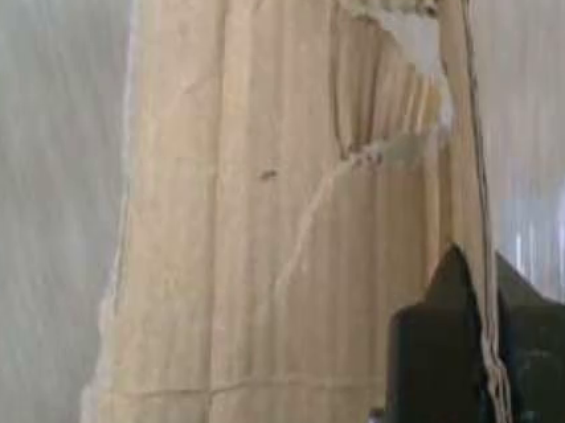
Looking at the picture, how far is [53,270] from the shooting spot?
1.040 ft

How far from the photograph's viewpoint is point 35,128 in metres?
0.35

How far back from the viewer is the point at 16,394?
0.29m

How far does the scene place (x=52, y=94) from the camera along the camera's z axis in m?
0.36

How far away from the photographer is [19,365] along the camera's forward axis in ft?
0.98

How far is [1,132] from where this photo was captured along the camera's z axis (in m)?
0.35
